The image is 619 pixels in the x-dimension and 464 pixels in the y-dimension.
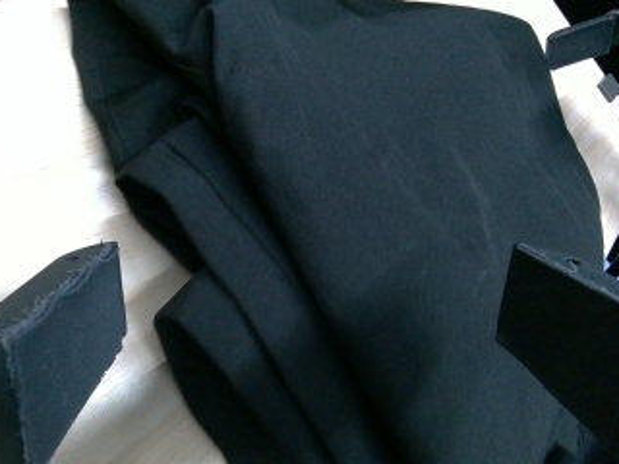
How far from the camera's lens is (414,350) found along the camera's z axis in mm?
120

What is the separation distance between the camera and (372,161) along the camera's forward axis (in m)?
0.150

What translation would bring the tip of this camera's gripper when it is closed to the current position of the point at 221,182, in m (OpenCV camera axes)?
(-0.027, -0.023, 0.012)

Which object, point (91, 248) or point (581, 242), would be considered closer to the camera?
point (91, 248)

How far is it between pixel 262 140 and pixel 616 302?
94 mm

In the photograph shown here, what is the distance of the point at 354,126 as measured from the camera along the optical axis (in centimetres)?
15.4

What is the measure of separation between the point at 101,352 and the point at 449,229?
0.416ft

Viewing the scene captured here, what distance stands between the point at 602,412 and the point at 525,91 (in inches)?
8.60

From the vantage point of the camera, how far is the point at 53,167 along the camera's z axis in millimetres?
128

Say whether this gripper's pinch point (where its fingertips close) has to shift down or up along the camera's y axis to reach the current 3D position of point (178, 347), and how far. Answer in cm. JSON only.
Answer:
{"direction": "down", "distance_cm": 2.4}

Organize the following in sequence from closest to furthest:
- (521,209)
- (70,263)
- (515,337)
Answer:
(70,263)
(515,337)
(521,209)

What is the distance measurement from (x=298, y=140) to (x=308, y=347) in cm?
6.6

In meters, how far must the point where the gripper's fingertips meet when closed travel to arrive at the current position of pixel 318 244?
0.009

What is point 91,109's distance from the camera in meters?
0.141

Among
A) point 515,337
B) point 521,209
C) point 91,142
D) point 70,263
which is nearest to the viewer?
point 70,263

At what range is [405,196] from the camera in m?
0.152

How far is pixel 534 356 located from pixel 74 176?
0.448ft

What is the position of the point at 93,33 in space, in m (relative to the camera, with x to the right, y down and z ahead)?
(-0.079, -0.073, 0.147)

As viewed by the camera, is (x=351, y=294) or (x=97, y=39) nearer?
(x=351, y=294)

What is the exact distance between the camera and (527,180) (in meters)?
0.213

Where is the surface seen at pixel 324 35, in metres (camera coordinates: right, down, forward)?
(0.006, -0.081, 0.174)

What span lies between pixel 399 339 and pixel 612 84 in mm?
451

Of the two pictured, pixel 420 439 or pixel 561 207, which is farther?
pixel 561 207

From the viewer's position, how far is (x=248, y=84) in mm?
132

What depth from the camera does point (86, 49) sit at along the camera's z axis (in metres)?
0.145

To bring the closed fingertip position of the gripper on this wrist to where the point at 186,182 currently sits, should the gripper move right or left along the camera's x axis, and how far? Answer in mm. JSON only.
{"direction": "left", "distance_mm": 36}

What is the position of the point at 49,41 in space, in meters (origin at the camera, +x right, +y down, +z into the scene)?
(-0.093, -0.068, 0.142)
